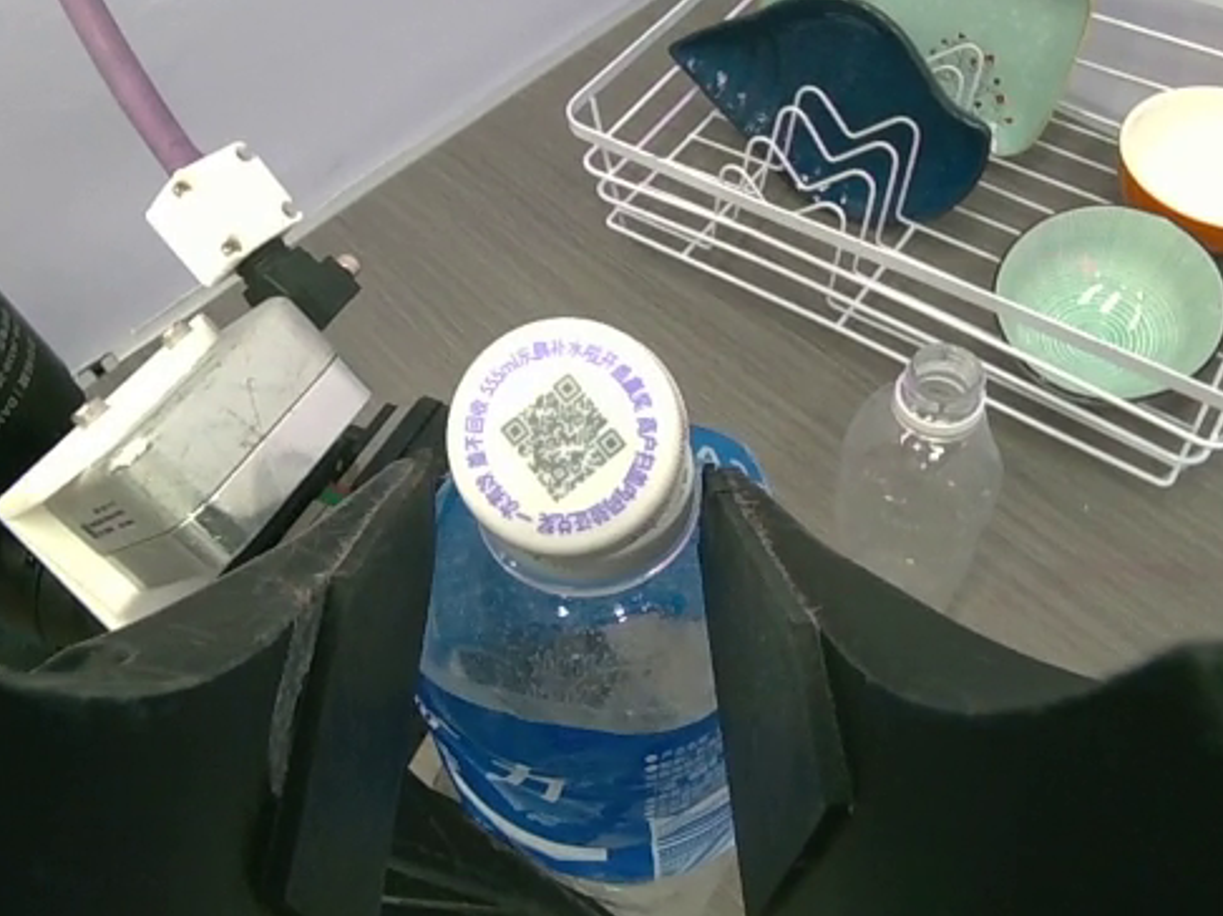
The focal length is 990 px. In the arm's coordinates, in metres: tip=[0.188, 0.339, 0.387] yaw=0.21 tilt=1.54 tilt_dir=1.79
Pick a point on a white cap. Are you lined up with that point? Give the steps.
White cap: at (564, 436)
Where the gripper would land if lowered straight down: (558, 490)
Gap right in the picture ~ 0.007 m
Gap up in the picture ~ -0.012 m, after correcting for the viewing angle (in raw pixels, the point is above the landing spot)
Picture right, in the arm's axes = (cos(yaw), sin(yaw)) = (cos(0.21), sin(0.21)) = (0.978, 0.208)
Picture up, in the arm's axes = (-sin(yaw), cos(yaw)) = (-0.208, 0.978)
Move = gap right * picture right + gap up * picture up = 0.007 * (0.978, 0.208) + (-0.012) * (-0.208, 0.978) = (0.009, -0.010) m
Goal = tip + move = (0.188, 0.339) + (0.009, -0.010) = (0.197, 0.329) m
Length of the move = sqrt(0.009**2 + (-0.010)**2) = 0.013 m
Lined up (within 0.02 m)? 0.013 < 0.02, so yes
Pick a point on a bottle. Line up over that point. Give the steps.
Bottle: at (922, 471)
Where the gripper would land if lowered straight down: (558, 490)
Gap right in the picture ~ 0.101 m
Gap up in the picture ~ 0.121 m
Picture right, in the arm's axes = (cos(yaw), sin(yaw)) = (cos(0.21), sin(0.21)) = (0.978, 0.208)
Picture up, in the arm's axes = (-sin(yaw), cos(yaw)) = (-0.208, 0.978)
Move = gap right * picture right + gap up * picture up = 0.101 * (0.978, 0.208) + 0.121 * (-0.208, 0.978) = (0.074, 0.139) m
Goal = tip + move = (0.188, 0.339) + (0.074, 0.139) = (0.262, 0.478) m
Length of the move = sqrt(0.074**2 + 0.139**2) = 0.157 m
Already lined up (within 0.02 m)? 0.157 >= 0.02, so no
